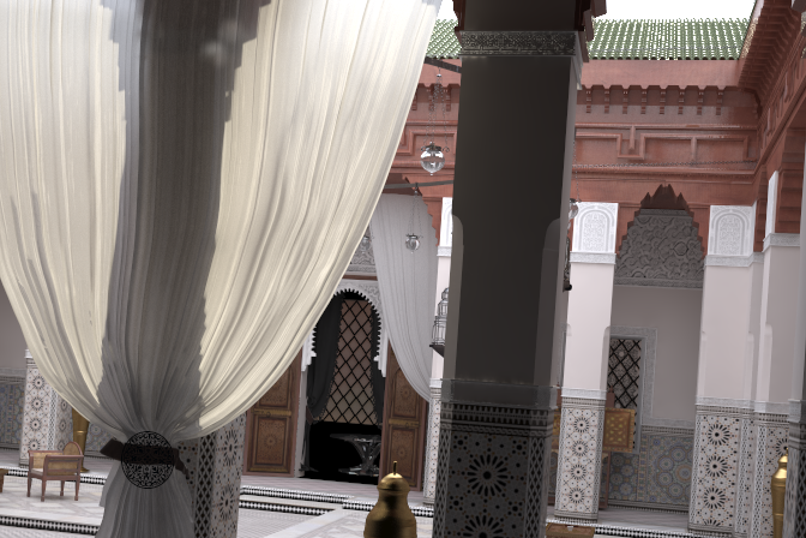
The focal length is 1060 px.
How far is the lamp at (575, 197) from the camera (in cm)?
413.9
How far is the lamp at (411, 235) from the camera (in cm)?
555.2
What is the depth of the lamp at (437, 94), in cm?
338.2
